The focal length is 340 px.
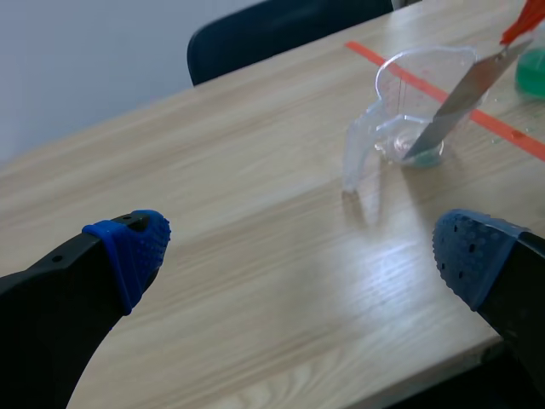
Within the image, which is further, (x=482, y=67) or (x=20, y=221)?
(x=20, y=221)

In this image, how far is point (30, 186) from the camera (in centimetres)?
50.8

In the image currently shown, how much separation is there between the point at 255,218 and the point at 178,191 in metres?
0.122

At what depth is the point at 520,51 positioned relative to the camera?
0.694 ft

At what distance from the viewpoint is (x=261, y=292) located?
286 mm

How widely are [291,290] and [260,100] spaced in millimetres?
353

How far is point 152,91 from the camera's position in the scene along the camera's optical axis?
0.895 metres

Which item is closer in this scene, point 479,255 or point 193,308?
point 479,255

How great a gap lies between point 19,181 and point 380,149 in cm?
54.7

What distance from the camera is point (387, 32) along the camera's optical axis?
0.603 meters

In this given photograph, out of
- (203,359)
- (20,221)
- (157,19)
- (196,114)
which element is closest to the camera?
(203,359)

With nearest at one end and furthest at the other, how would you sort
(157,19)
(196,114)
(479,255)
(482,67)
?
(479,255) → (482,67) → (196,114) → (157,19)

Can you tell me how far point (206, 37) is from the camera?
2.103ft

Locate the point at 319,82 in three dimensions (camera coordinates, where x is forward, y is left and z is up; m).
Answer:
(0.530, -0.071, 0.205)

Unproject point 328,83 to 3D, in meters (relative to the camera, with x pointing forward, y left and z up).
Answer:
(0.521, -0.083, 0.200)

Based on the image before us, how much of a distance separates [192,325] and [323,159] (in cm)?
22.9

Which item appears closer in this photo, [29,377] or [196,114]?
[29,377]

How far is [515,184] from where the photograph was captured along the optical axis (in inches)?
11.93

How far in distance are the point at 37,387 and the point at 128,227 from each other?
4.2 centimetres

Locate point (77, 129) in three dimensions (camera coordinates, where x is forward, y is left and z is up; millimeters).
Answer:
(706, 420, 175)

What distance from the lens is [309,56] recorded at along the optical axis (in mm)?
608

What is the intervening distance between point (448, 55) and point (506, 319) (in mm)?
319

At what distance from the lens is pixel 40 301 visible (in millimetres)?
67
